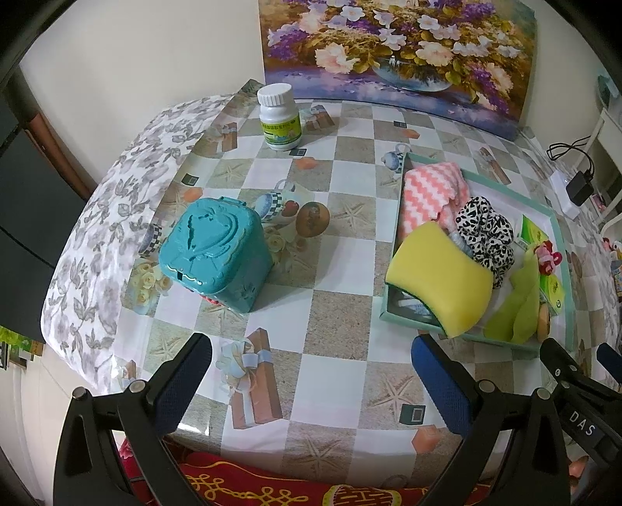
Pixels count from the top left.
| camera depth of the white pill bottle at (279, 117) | 29.2 centimeters. |
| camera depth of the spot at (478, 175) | 27.2 centimeters. |
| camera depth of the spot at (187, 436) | 18.1 centimeters. |
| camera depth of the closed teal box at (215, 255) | 17.4 centimeters. |
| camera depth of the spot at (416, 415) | 18.0 centimeters. |
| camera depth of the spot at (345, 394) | 19.9 centimeters. |
